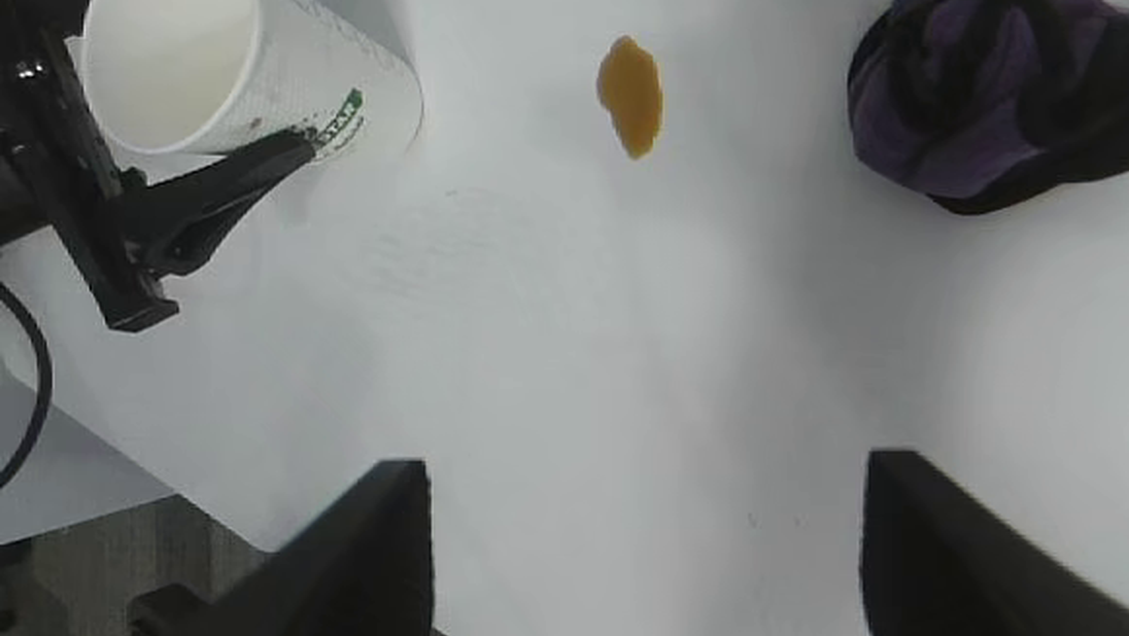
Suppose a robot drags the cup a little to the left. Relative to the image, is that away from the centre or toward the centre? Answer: Away from the centre
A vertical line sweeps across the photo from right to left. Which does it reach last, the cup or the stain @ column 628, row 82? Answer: The cup
